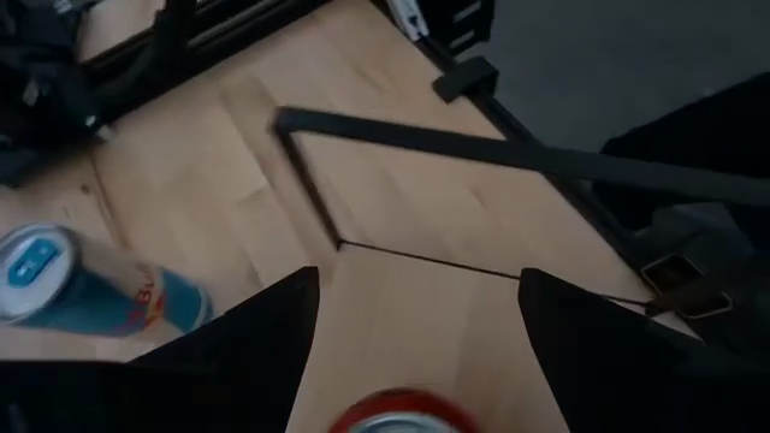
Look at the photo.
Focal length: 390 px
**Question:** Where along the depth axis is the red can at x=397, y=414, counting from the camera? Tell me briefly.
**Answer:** Depth: 0.116 m.

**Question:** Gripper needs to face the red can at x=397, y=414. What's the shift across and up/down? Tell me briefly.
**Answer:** Shift 0.007 m to the left and 0.039 m down.

